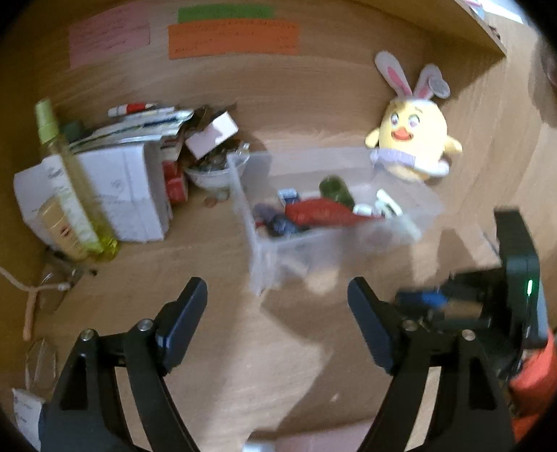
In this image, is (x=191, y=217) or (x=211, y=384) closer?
(x=211, y=384)

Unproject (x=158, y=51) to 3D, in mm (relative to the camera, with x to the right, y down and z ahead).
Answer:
(-181, -262, 218)

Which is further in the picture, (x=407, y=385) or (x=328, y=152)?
(x=328, y=152)

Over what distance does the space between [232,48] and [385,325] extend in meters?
0.380

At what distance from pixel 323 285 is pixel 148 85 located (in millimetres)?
379

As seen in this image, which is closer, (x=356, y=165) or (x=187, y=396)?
(x=187, y=396)

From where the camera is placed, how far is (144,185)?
203mm

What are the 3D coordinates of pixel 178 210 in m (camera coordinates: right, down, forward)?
(-0.151, -0.023, 0.309)

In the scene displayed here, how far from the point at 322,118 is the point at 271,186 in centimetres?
19.0

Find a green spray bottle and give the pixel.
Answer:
(72, 183)

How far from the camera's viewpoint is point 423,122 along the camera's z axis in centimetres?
31.0

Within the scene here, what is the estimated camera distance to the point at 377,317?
7.7cm

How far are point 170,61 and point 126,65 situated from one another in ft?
0.243

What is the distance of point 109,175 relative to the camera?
18.6 cm

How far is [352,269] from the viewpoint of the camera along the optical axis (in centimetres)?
25.1

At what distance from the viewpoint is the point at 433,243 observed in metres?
0.285

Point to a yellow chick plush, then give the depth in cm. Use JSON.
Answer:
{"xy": [412, 147], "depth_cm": 33.5}

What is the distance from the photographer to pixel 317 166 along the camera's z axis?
32.7cm

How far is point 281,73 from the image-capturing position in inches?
12.25
